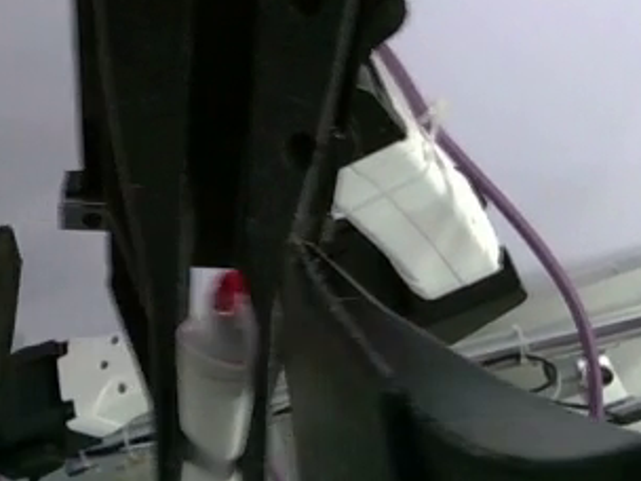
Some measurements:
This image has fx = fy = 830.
Now find how far the spot at x=618, y=165 is from the spot at x=209, y=342.
A: 0.870 m B: 0.185 m C: 0.402 m
Answer:
A
Quick one: depth of the spot at x=555, y=39?
A: 1.295 m B: 0.881 m
Answer:
B
What is the range offset of the spot at x=477, y=241 behind the spot at x=209, y=342?
A: 0.299 m B: 0.173 m C: 0.516 m
Answer:
A
Between the spot at x=443, y=458 and the spot at x=416, y=11, what's the distance?
A: 0.519 m B: 0.330 m C: 1.287 m D: 0.818 m
Answer:
D
In this picture, how far from the camera is the spot at x=443, y=458?
A: 0.105 m B: 0.065 m
Answer:
B
